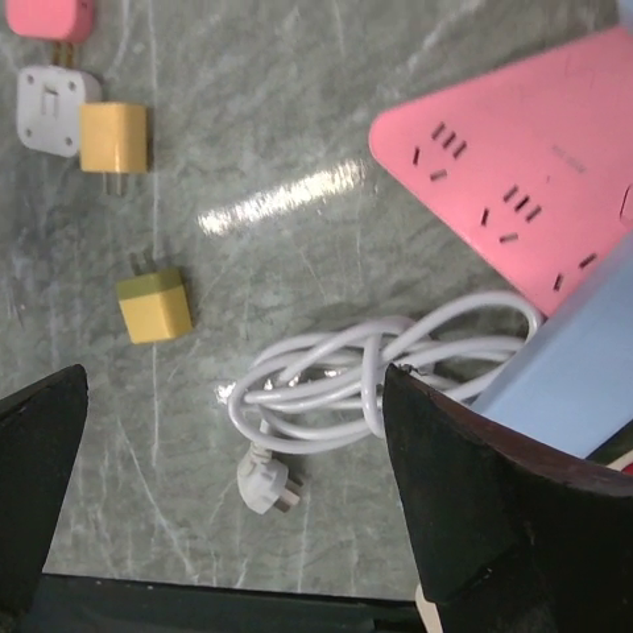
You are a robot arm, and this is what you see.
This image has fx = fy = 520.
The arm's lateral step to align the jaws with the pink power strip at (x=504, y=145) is 0.111 metres to the right.
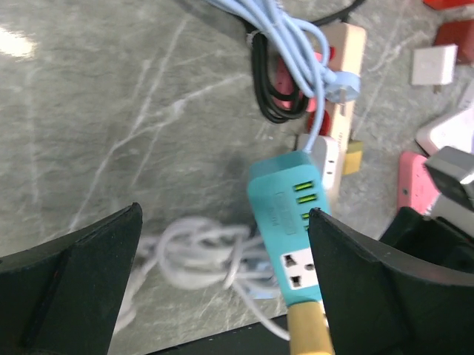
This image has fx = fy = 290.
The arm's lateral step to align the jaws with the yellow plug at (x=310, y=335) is 0.056 metres to the right.
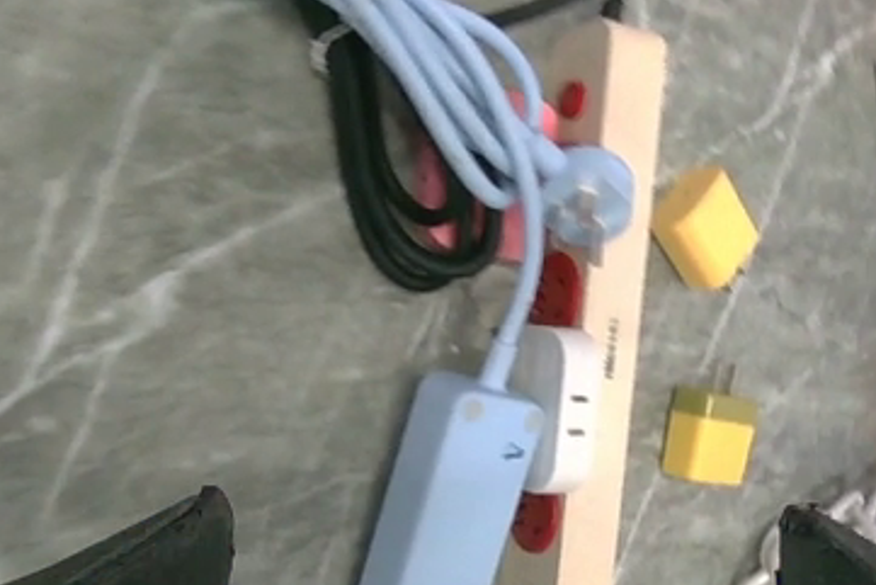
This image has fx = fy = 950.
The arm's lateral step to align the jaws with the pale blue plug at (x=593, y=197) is 0.023 metres to the right.
